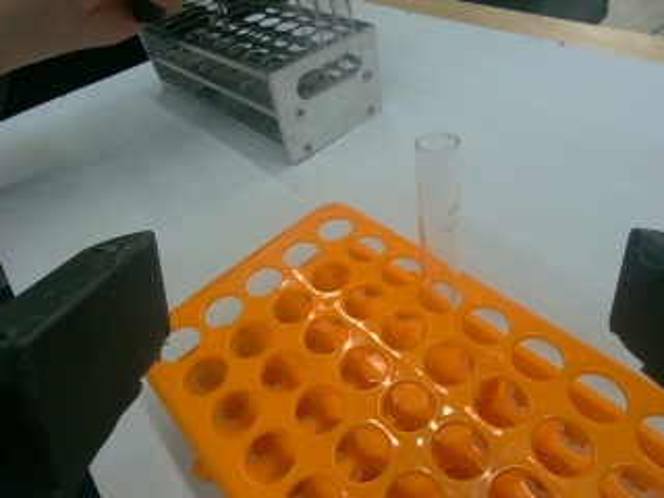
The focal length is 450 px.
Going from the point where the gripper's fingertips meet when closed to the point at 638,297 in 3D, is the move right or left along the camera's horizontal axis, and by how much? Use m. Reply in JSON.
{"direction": "right", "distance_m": 0.039}

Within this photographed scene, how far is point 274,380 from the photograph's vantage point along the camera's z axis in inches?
7.09

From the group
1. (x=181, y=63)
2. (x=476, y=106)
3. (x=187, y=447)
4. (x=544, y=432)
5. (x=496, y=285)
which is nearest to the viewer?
(x=544, y=432)

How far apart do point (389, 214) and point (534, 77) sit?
0.696 ft

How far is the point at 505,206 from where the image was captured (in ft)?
0.931

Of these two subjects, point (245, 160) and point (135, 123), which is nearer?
point (245, 160)

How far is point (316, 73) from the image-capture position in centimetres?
34.6

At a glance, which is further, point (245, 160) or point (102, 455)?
point (245, 160)

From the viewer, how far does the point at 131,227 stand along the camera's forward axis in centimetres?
34.1

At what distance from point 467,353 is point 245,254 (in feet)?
0.566

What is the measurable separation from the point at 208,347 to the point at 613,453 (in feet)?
0.490

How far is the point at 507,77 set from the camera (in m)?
0.398

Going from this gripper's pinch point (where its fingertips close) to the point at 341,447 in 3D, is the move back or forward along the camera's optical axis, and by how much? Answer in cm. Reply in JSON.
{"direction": "forward", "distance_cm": 4.0}

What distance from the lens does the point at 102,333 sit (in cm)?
7.0

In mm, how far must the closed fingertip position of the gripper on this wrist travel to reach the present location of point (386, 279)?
91

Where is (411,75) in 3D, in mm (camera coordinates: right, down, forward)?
(78, -167, 431)

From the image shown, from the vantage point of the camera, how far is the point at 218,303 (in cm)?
23.2

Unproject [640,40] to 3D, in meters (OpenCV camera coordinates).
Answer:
(0.318, -0.215, 0.444)

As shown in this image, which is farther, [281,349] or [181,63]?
[181,63]

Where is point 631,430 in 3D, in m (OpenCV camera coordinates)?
(0.094, 0.057, 0.135)

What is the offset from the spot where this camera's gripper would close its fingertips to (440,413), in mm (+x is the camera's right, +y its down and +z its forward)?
(22, 49, 39)

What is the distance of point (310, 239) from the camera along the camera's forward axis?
0.734 feet

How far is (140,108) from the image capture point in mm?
480

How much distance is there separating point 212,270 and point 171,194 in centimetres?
10.3

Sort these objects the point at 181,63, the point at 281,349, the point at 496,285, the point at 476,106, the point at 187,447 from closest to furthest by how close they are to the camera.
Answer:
the point at 281,349, the point at 187,447, the point at 496,285, the point at 476,106, the point at 181,63

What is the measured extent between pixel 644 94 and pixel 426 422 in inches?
13.41

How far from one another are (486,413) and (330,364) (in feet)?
0.192
